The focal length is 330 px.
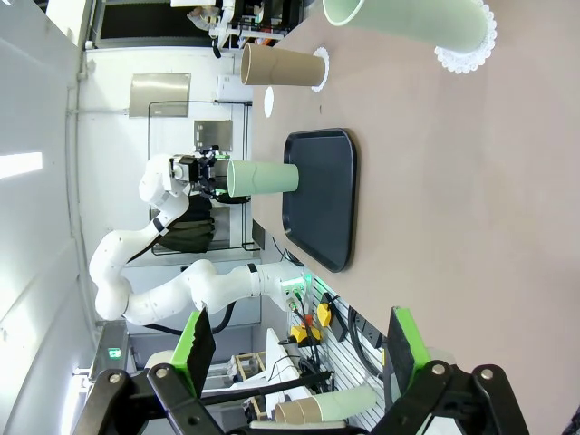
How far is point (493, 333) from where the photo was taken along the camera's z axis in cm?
28.7

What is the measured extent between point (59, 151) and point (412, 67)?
404.1cm

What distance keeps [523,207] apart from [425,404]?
258mm

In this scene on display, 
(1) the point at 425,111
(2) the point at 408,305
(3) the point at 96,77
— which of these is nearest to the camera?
(1) the point at 425,111

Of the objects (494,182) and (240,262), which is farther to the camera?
(240,262)

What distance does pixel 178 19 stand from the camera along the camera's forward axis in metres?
3.75

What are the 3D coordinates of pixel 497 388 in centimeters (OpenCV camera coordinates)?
(6.6, 5.1, 8.2)

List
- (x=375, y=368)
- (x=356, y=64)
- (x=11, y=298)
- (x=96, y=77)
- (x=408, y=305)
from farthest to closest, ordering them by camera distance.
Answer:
1. (x=96, y=77)
2. (x=11, y=298)
3. (x=375, y=368)
4. (x=356, y=64)
5. (x=408, y=305)

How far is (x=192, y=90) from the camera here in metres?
4.00

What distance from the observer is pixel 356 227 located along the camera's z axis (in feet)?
1.79

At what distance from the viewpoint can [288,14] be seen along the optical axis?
9.024 ft

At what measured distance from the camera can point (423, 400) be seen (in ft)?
0.27

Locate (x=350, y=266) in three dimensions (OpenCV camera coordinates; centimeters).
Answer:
(10.5, 6.6, 57.5)

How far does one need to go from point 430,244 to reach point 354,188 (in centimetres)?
19.0

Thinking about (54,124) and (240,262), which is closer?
(54,124)

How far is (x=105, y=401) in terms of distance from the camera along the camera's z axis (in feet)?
0.27

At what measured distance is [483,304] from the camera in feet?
1.00

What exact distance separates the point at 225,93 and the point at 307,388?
398.9 centimetres

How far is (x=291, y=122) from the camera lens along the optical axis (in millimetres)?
796

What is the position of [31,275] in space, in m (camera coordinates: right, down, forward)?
(-2.428, 0.422, 2.361)

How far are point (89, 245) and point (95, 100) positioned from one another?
1989 mm

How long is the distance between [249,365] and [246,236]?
185.2 cm

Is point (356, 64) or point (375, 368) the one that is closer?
point (356, 64)
